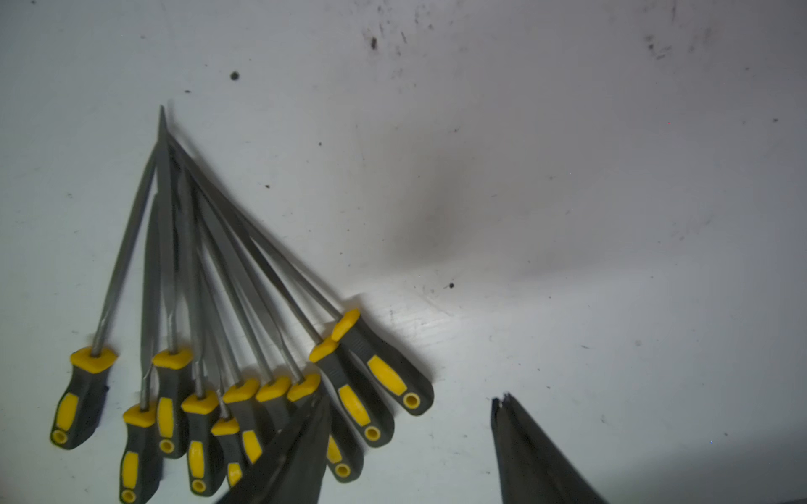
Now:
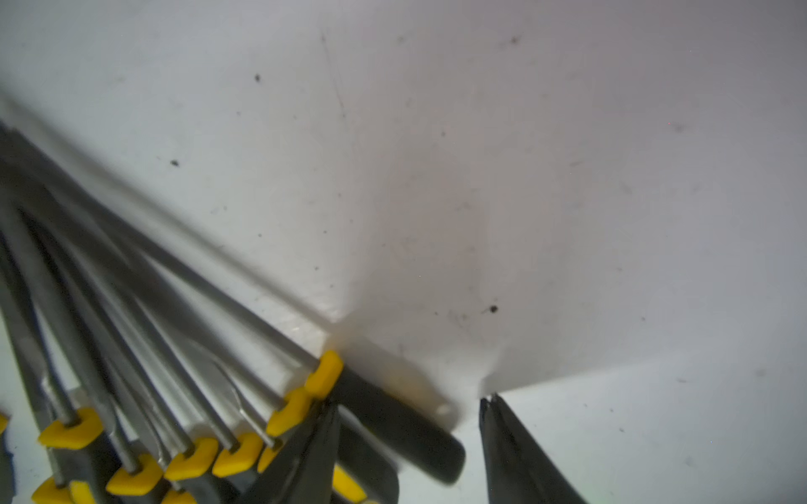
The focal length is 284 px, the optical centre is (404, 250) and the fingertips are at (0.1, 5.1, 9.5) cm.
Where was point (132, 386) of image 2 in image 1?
[213, 331]
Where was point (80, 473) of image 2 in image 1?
[169, 391]
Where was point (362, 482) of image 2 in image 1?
[369, 409]
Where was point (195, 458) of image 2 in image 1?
[243, 388]
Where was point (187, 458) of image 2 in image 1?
[238, 388]
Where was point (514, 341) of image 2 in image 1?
[466, 310]
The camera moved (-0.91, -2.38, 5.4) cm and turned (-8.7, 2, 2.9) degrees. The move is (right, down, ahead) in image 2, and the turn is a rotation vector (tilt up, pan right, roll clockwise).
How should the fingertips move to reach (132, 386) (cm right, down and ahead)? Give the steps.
Match in image 1: (213, 331)
Lens distortion: small
Without the rotation = (213, 331) rotated by (8.7, -2, -2.9) degrees = (208, 297)
Parallax in y = 297 - 386 = -89 px
Pixels from centre = 297 - 250 = 47 px
Depth = (focal length * move down - pixels from centre * move ahead) / parallax = (284 * (-2.38) - 47 * 5.4) / (-89) = (-675.92 - 253.8) / (-89) = -929.72 / (-89) = 10.4 cm
Right of the camera ~ -10.0 cm
Down from the camera ~ 4.7 cm
Offset = (right, down, depth) - fingertips = (-10.0, 4.7, 10.4) - (0.1, 5.1, 9.5) = (-10.1, -0.4, 0.9) cm
Between the fingers? no
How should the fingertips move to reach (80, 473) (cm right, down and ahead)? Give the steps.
Match in image 1: (169, 391)
Lens distortion: small
Without the rotation = (169, 391) rotated by (8.7, -2, -2.9) degrees = (174, 355)
Parallax in y = 355 - 473 = -118 px
Pixels from centre = 355 - 250 = 105 px
Depth = (focal length * move down - pixels from centre * move ahead) / parallax = (284 * (-2.38) - 105 * 5.4) / (-118) = (-675.92 - 567) / (-118) = -1242.92 / (-118) = 10.5 cm
Right of the camera ~ -12.0 cm
Down from the camera ~ 7.7 cm
Offset = (right, down, depth) - fingertips = (-12.0, 7.7, 10.5) - (0.1, 5.1, 9.5) = (-12.1, 2.6, 1.0) cm
Between the fingers? no
